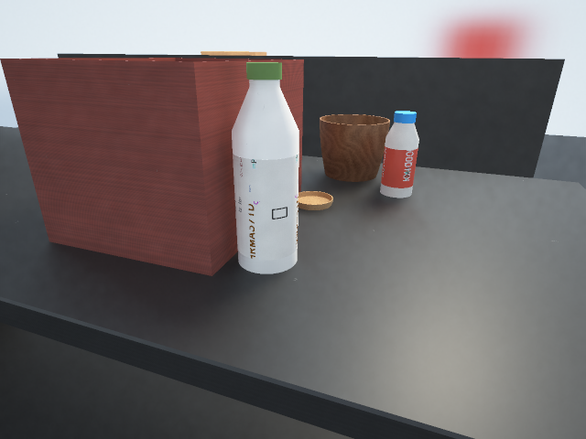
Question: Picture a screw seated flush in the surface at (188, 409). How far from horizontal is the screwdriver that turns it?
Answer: 90 degrees

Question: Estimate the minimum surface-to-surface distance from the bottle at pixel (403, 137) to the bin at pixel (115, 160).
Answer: 121 mm

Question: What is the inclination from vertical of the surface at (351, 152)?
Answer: 8 degrees

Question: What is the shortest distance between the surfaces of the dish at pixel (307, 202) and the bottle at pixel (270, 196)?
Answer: 110 mm

